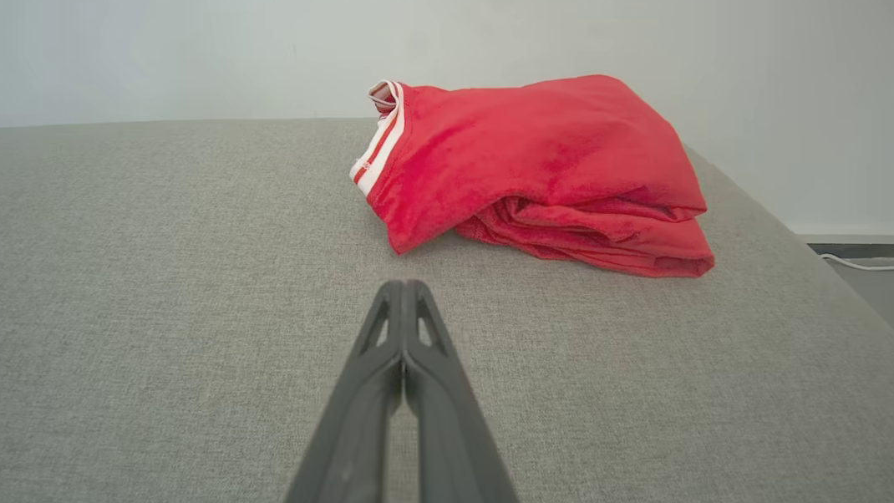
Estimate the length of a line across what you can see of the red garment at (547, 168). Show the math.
Real size ≈ 20.3 cm
Edge pixels: (365, 152), (696, 182)
Size in pixels = √((696 - 365)² + (182 - 152)²) = 332 px
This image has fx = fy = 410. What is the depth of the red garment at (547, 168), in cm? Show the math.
Depth = focal length · real size / size in pixels = 410 · 20.3 / 332 = 25.1 cm
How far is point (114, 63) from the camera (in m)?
0.560
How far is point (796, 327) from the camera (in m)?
0.232
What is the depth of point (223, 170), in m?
0.325
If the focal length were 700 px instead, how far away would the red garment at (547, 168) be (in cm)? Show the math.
Depth = focal length · real size / size in pixels = 700 · 20.3 / 332 = 42.8 cm
